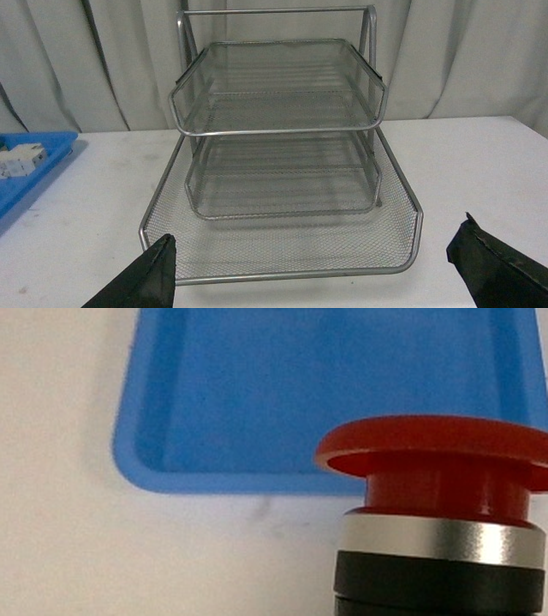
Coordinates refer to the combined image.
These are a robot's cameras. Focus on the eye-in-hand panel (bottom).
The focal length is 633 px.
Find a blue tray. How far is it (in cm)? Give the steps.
Position in the image: (332, 394)
Endpoints: (136, 325), (536, 325)
Apparent size = 536 - 136 = 400 px
Real size ≈ 25.9 cm
Depth = focal length · real size / apparent size = 633 · 25.9 / 400 = 41.0 cm
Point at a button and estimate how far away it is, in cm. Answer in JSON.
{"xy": [450, 536], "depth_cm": 7.7}
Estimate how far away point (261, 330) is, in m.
0.445
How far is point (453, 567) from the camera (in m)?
0.077
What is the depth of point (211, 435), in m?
0.409
